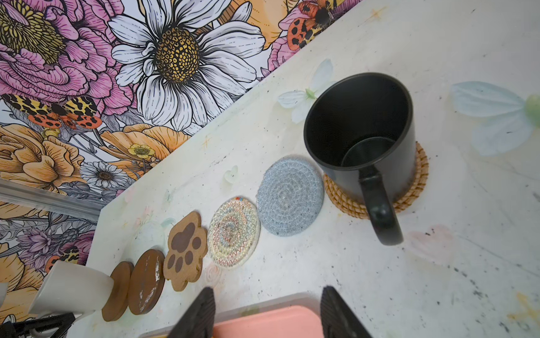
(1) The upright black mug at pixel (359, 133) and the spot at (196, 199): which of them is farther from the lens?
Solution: the spot at (196, 199)
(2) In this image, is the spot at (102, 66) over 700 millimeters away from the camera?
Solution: no
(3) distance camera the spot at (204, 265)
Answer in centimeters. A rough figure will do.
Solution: 33 centimeters
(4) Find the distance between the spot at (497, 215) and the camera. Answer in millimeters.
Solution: 173 millimeters
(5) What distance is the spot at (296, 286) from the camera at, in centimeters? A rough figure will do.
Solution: 24 centimeters
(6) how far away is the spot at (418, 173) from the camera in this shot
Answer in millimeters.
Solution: 213 millimeters
